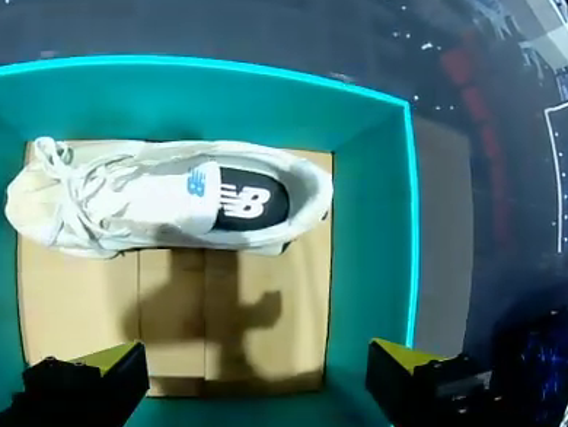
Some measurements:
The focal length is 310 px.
the sneaker @ column 91, row 198 real width - 7.4 cm
deeper object, the insole vs the sneaker @ column 91, row 198 - the insole
the box @ column 128, row 96 z-depth - 20.9 cm
